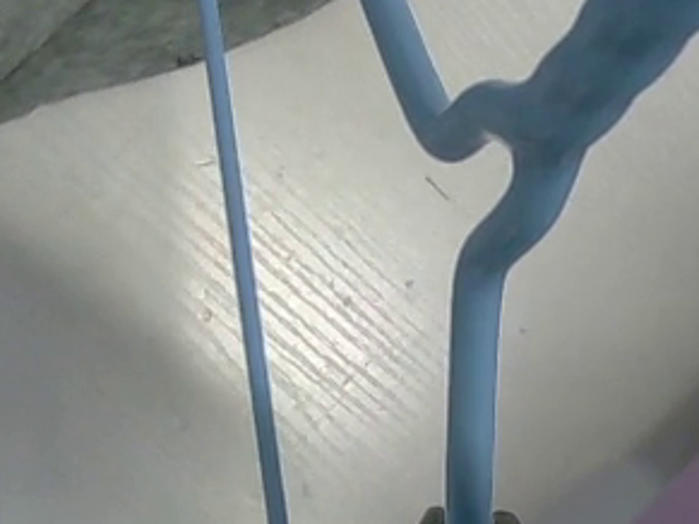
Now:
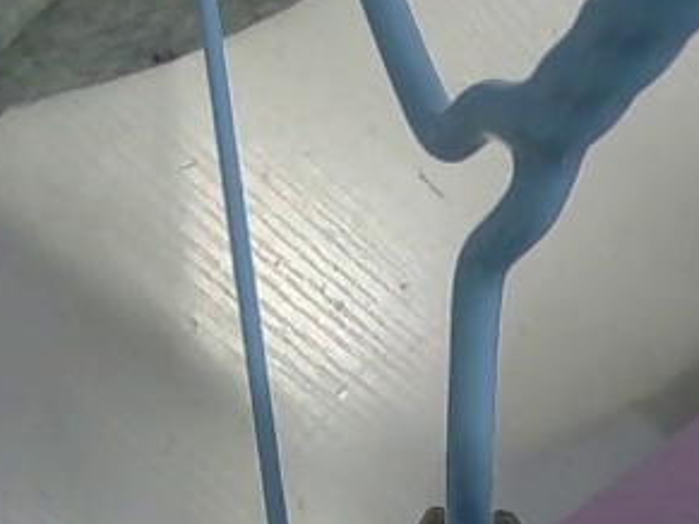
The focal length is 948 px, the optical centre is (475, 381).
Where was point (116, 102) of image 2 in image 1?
[141, 101]
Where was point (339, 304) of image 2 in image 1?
[347, 299]
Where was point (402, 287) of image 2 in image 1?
[407, 284]
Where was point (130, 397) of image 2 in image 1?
[146, 382]
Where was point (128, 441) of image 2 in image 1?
[142, 423]
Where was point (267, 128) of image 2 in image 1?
[283, 129]
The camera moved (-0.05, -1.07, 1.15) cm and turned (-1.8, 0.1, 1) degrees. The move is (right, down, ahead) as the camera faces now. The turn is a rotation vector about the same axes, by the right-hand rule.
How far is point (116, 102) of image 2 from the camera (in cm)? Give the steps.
Match in image 1: (141, 101)
Lens distortion: small
Corrected for the turn = (141, 101) rotated by (1.8, -0.1, -1) degrees = (131, 74)
Parallax in y = 74 - 102 = -28 px
Pixels from centre = 74 - 381 = -307 px
Depth = (focal length * move down - pixels from centre * move ahead) / parallax = (948 * (-1.07) - (-307) * 1.15) / (-28) = (-1014.36 - (-353.05)) / (-28) = -661.31 / (-28) = 23.6 cm
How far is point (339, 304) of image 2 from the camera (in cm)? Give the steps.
Match in image 1: (347, 299)
Lens distortion: small
Corrected for the turn = (347, 299) rotated by (1.8, -0.1, -1) degrees = (343, 271)
Parallax in y = 271 - 304 = -33 px
Pixels from centre = 271 - 381 = -110 px
Depth = (focal length * move down - pixels from centre * move ahead) / parallax = (948 * (-1.07) - (-110) * 1.15) / (-33) = (-1014.36 - (-126.5)) / (-33) = -887.86 / (-33) = 26.9 cm
